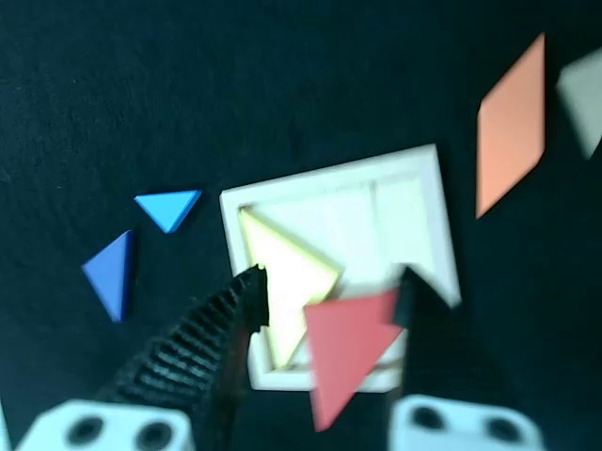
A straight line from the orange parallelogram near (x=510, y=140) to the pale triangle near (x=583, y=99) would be 33 millimeters long.
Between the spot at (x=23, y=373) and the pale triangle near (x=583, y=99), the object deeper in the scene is the spot at (x=23, y=373).
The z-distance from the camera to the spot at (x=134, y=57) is 275 millimeters.
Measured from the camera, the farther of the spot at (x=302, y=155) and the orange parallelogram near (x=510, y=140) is the spot at (x=302, y=155).
